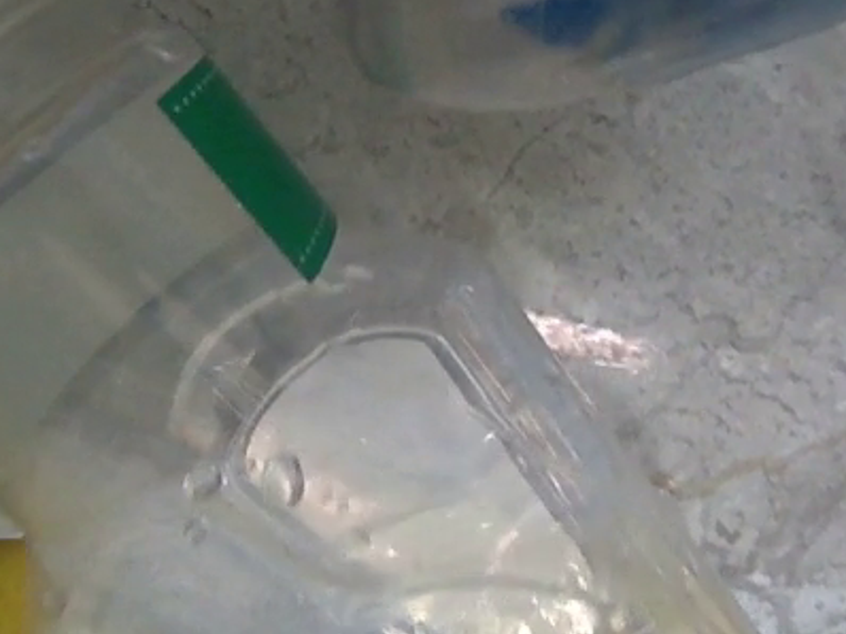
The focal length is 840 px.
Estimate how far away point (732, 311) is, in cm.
12.8
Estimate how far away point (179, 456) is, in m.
0.104
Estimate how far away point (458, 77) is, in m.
0.105
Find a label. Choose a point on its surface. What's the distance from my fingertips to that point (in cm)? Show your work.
Where the fingertips would meet: pixel (455, 583), depth: about 9.3 cm
Label: pixel (205, 107), depth: about 9.3 cm
Forward = object depth - fingertip depth = 9.3 - 9.3 = 0.0 cm
Right of the fingertips: about -2.8 cm
Down from the fingertips: about -5.3 cm
Straight-line distance = sqrt(forward^2 + right^2 + down^2) = sqrt(0.0^2 + (-2.8)^2 + (-5.3)^2) = 6.0 cm
